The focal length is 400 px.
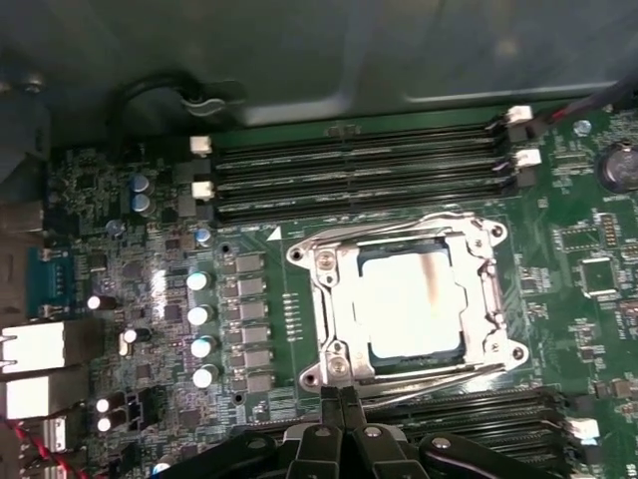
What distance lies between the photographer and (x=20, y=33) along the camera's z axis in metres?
0.12

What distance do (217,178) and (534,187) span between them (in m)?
0.15

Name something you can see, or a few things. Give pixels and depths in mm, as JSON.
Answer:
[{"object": "thin lever", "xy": [439, 387], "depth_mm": 172}, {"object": "cover", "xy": [334, 299], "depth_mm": 174}, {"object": "cpu", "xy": [412, 299], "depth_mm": 171}]

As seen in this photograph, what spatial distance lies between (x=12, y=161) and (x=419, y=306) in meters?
0.16

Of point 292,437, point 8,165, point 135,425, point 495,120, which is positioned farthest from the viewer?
point 495,120

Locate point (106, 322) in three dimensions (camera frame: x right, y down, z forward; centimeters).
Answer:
(-9.5, 3.5, 17.5)

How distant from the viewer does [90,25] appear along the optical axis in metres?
0.12

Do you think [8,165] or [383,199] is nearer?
[8,165]

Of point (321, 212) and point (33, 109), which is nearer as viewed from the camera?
point (33, 109)

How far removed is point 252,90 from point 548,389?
183mm

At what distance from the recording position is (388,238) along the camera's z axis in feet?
0.59

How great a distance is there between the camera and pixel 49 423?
6.07 inches

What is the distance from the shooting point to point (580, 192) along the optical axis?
0.618ft

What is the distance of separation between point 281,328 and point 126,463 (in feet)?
0.27

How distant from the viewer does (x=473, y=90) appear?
18.1 cm

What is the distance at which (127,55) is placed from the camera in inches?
5.20

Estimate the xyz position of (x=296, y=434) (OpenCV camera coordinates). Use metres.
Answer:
(-0.006, 0.054, 0.110)

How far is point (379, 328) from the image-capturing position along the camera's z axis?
0.17 m
